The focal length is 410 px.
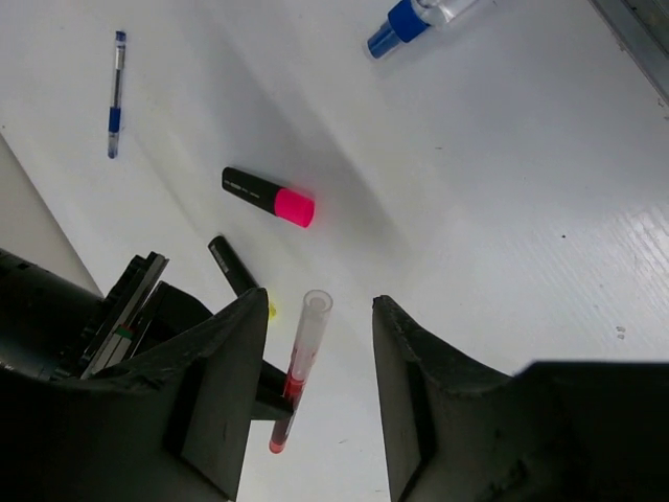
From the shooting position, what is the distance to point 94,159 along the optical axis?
0.54 metres

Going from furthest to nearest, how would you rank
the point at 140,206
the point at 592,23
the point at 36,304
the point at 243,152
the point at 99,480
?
the point at 140,206 → the point at 243,152 → the point at 592,23 → the point at 36,304 → the point at 99,480

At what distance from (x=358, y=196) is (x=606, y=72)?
176 millimetres

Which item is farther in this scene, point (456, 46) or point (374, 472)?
point (374, 472)

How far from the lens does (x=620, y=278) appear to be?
0.804ft

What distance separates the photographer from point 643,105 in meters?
0.21

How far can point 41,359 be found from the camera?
170 mm

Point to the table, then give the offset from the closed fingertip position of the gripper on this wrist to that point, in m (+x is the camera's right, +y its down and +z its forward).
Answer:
(503, 188), offset (0.116, -0.059, 0.116)

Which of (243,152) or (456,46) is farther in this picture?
(243,152)

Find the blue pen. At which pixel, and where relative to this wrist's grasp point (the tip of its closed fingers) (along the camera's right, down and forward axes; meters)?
(116,94), offset (-0.241, -0.198, 0.312)

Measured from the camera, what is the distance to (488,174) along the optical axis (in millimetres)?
268

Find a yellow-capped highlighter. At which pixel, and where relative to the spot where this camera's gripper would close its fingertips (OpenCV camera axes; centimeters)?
(232, 265), offset (-10.1, -0.6, 28.2)

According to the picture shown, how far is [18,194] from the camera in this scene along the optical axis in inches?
25.87

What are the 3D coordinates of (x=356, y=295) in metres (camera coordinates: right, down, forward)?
(0.020, 0.036, 0.364)

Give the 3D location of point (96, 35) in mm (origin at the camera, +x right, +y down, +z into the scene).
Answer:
(-262, -242, 447)

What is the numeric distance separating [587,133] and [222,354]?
23.6 cm

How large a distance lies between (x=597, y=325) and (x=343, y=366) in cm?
22.4

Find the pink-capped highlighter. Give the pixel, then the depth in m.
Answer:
(269, 196), 0.363 m

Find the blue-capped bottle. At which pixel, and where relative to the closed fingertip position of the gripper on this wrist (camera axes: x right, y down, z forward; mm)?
[402,26], offset (47, -154, 95)

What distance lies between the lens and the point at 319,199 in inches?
13.85

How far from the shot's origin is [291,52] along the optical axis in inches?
12.57

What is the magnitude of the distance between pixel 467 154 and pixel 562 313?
123 millimetres
